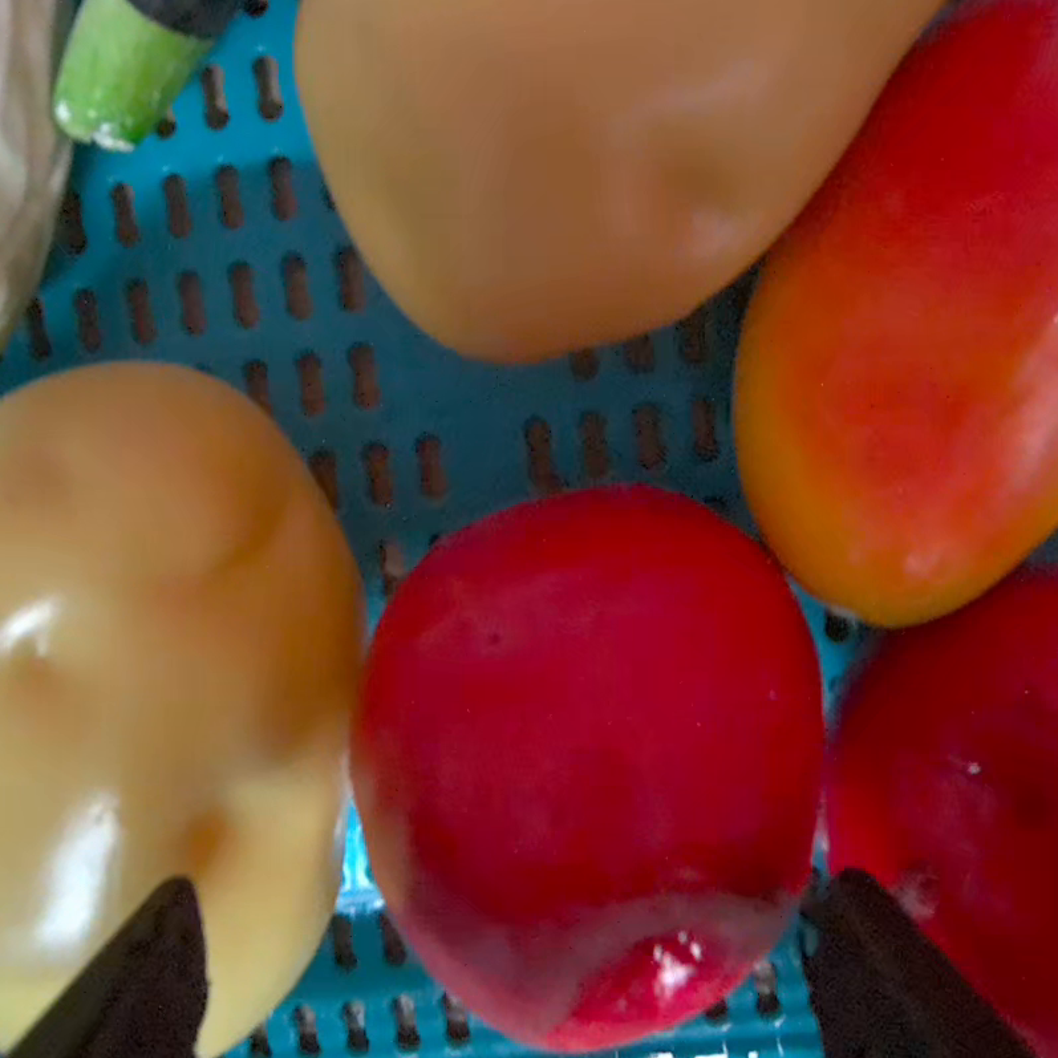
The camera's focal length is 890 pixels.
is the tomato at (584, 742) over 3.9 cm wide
yep
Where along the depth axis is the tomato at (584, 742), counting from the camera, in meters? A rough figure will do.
0.09 m
